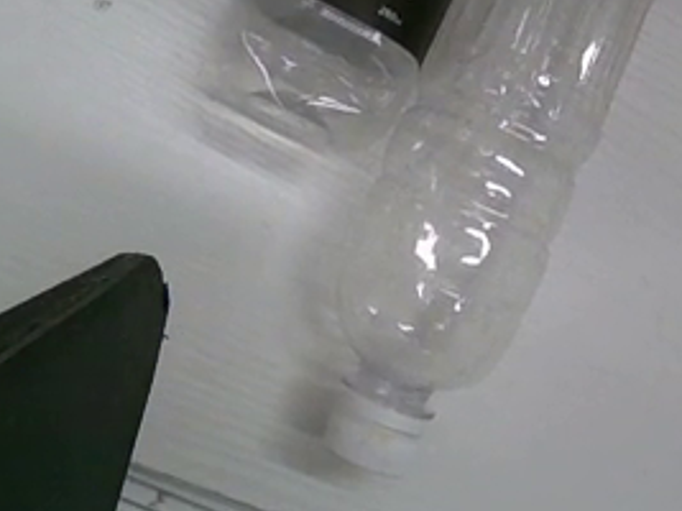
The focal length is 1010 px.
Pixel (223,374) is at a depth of 36cm.
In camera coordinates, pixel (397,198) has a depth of 34cm.
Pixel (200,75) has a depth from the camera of 35cm.
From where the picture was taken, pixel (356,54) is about 31cm away.
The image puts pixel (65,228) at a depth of 34cm.
